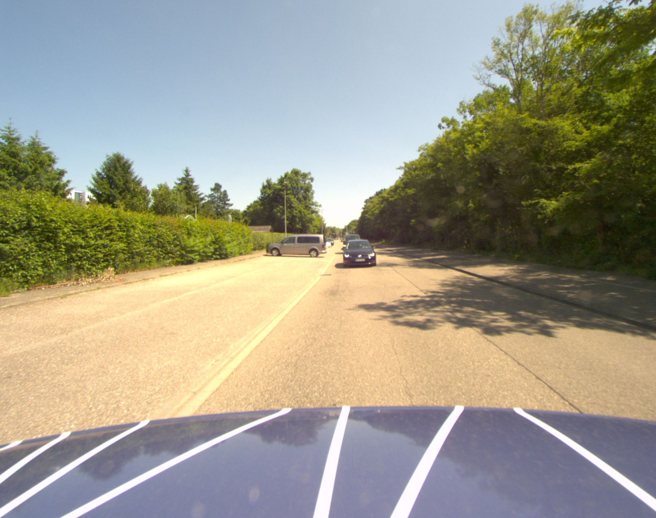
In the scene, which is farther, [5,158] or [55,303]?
[5,158]

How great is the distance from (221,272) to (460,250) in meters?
21.4

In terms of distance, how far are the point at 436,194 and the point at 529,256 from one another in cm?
1844

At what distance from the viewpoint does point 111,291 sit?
1015cm

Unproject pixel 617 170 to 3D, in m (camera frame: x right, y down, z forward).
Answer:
(11.45, -3.49, 12.36)

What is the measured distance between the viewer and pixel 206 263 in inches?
763

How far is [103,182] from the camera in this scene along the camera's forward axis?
4425 centimetres

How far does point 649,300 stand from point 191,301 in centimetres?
1123

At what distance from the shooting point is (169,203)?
18.5m

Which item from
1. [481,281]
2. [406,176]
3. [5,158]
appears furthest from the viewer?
[406,176]

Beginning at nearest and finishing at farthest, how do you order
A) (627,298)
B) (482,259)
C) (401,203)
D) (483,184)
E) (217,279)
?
1. (627,298)
2. (217,279)
3. (482,259)
4. (483,184)
5. (401,203)

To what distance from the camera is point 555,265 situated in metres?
14.7

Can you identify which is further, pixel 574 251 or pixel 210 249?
pixel 210 249

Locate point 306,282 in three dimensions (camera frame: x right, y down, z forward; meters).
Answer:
(-0.74, 0.88, 12.91)

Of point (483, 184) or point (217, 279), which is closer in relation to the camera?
point (217, 279)

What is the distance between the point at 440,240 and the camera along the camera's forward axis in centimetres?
3697

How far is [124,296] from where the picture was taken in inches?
374

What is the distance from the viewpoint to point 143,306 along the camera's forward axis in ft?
27.1

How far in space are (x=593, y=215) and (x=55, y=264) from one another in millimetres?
20190

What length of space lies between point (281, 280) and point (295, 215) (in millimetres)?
50796

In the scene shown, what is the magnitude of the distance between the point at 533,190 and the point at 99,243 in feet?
64.8

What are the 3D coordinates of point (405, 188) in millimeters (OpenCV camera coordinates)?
(13051, -11616, 54130)

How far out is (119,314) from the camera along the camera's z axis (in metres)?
7.50
